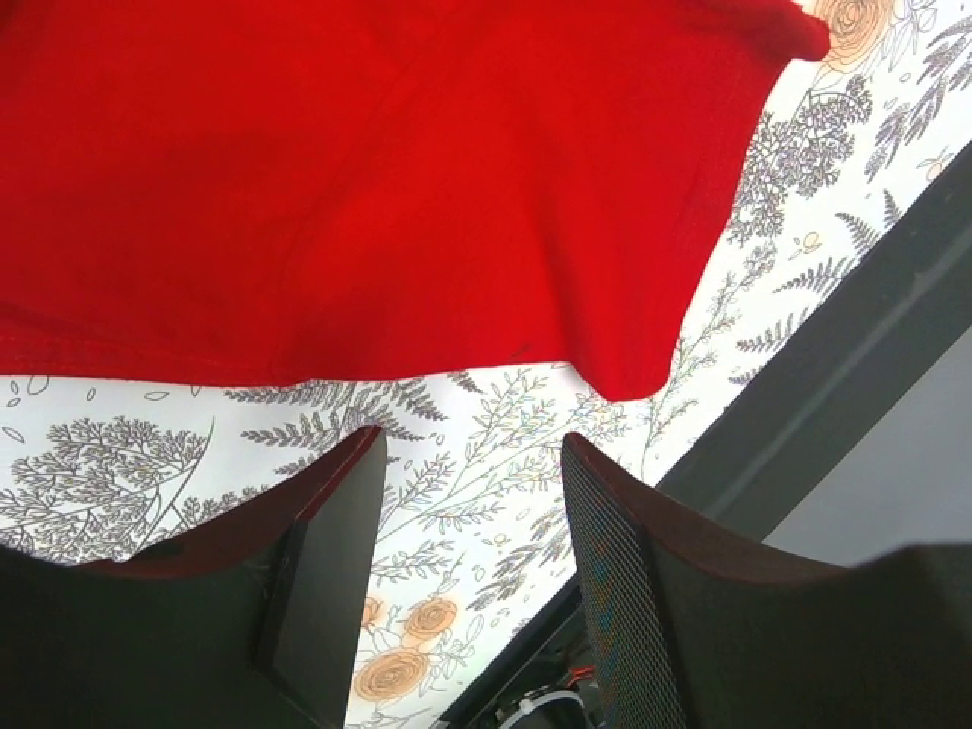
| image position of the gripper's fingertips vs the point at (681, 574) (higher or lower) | higher |
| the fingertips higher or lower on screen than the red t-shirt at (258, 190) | lower |
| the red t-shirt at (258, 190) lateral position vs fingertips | 6.1 cm left |
